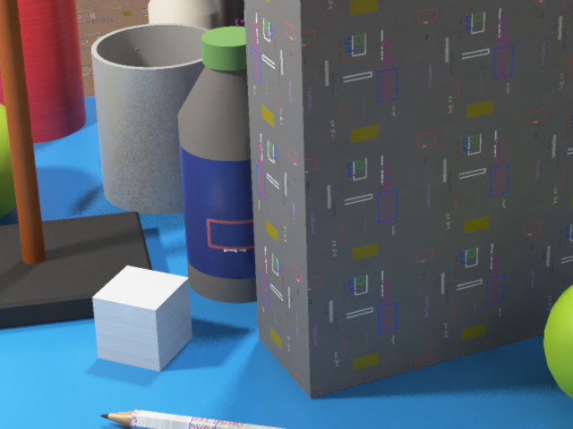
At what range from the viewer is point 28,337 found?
2.659 ft

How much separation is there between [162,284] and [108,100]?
0.171 meters

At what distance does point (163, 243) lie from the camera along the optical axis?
0.901 meters

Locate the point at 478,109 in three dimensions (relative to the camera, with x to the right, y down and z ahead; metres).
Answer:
(0.089, -0.049, 0.723)

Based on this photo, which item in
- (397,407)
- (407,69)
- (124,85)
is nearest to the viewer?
(407,69)

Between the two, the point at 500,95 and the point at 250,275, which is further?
the point at 250,275

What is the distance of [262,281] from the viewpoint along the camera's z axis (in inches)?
30.60

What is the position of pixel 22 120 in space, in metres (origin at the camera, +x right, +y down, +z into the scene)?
(-0.137, -0.049, 0.814)

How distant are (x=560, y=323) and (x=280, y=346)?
143 mm

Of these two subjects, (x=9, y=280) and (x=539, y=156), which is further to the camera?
(x=9, y=280)

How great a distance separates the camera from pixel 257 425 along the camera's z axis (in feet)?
2.349

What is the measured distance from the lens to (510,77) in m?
0.723

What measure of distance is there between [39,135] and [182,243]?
7.20 inches

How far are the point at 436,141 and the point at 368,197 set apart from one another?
4.1cm

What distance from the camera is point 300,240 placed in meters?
0.719

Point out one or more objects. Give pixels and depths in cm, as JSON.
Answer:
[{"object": "bottle", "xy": [218, 172], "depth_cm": 80.3}, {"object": "block", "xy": [142, 317], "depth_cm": 76.6}]

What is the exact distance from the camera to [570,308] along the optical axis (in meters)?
0.708

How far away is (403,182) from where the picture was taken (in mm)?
722
